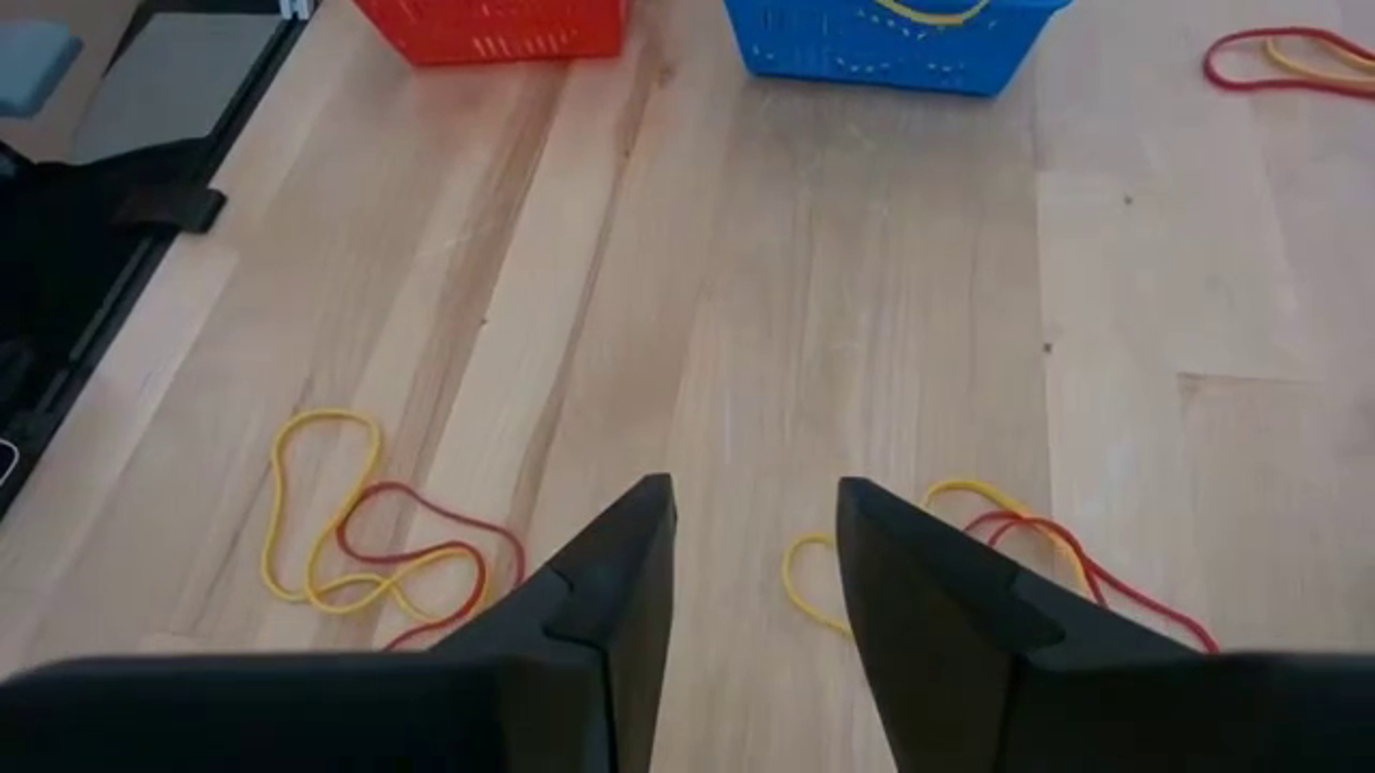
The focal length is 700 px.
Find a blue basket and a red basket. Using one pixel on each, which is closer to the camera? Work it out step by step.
Blue basket: pixel (851, 41), depth ~ 31.9 cm
Red basket: pixel (426, 33), depth ~ 36.8 cm
Compare the depths: 31.9 < 36.8
Answer: blue basket
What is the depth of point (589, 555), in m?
0.077
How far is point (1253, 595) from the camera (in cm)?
22.4
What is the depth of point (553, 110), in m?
0.366
